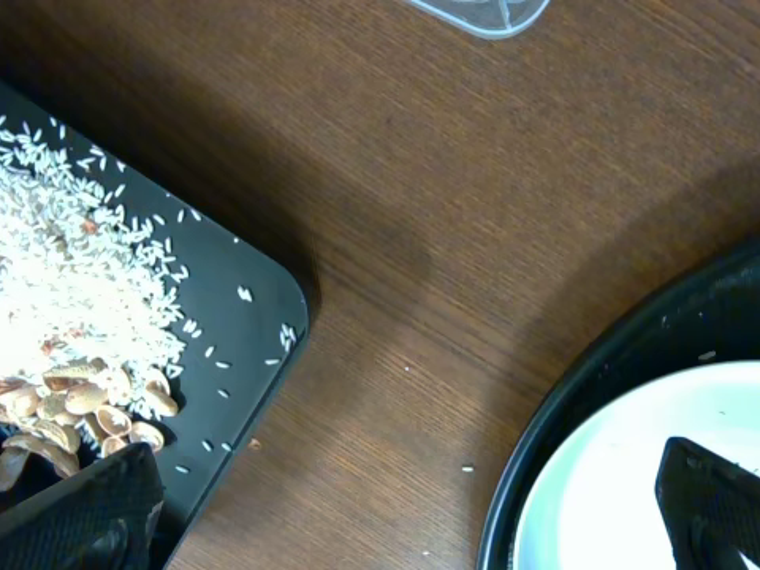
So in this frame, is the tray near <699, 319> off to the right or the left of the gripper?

right

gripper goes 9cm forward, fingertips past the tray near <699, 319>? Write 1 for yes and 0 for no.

0

